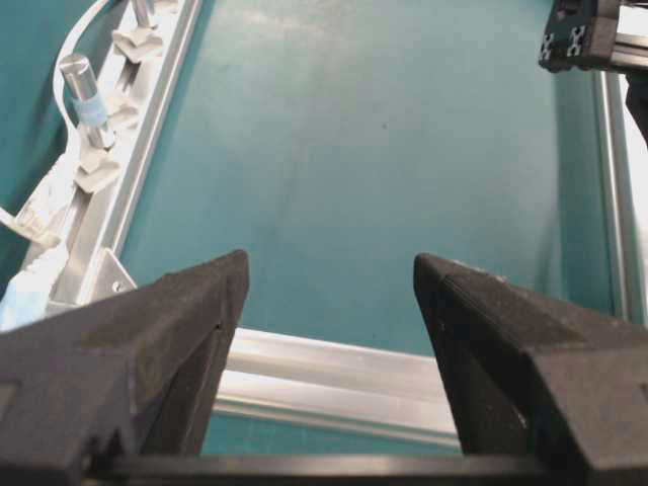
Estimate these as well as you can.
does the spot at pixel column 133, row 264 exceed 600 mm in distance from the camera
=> no
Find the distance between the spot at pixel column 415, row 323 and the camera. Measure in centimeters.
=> 30.3 cm
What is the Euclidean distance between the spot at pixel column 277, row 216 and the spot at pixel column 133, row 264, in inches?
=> 2.9 in
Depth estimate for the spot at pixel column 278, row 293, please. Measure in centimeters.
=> 30.7 cm
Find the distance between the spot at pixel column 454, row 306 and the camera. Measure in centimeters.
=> 13.2 cm
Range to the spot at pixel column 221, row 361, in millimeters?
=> 143 mm
